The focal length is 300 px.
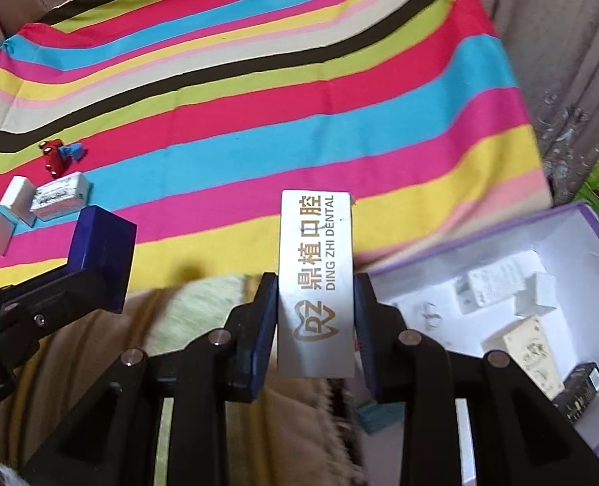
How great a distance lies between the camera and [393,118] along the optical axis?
0.849 feet

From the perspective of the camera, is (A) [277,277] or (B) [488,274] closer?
(A) [277,277]

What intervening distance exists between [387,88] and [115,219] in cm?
28.0

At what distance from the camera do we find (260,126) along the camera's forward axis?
273mm

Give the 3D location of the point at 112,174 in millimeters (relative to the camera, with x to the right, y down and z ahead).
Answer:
(-194, -64, 260)

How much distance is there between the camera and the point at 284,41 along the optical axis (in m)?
0.355

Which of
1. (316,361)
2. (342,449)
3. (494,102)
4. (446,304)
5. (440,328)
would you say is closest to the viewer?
(316,361)

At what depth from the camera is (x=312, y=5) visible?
391 millimetres

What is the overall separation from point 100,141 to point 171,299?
0.251m

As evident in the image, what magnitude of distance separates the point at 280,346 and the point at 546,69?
974mm

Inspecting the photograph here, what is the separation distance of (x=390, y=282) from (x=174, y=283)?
164 mm

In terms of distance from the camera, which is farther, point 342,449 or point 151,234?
point 151,234

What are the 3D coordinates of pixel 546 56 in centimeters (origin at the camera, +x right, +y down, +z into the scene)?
(67.9, -48.5, 48.2)

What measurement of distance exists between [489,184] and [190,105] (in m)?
0.312

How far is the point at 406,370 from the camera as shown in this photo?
0.234 ft

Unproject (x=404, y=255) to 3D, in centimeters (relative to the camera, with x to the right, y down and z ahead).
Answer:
(7.4, 1.0, 20.4)

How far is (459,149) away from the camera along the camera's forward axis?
0.704 ft

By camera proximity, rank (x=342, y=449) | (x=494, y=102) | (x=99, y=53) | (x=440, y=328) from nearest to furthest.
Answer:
(x=342, y=449), (x=494, y=102), (x=440, y=328), (x=99, y=53)

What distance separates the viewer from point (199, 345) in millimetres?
77

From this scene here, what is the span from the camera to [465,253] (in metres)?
0.228

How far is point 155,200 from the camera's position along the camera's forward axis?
241 millimetres

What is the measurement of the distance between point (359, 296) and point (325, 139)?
0.194 metres

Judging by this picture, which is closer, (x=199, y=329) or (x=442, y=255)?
(x=199, y=329)
